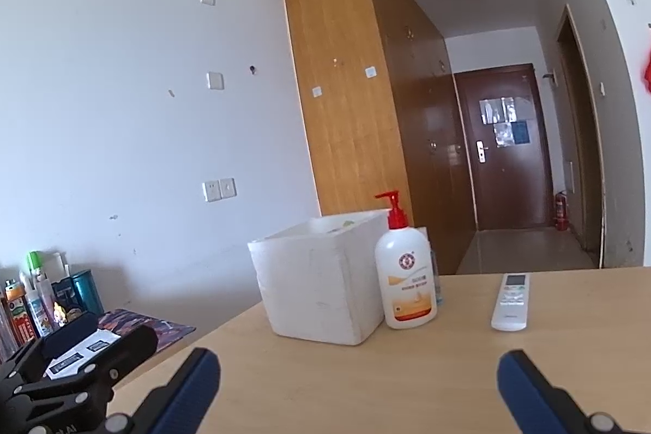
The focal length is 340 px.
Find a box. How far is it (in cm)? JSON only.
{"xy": [316, 269], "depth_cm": 44.4}
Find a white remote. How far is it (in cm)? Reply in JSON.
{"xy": [510, 313], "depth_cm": 41.8}
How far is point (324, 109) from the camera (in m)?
1.857
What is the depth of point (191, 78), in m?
1.191
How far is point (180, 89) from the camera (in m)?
1.151
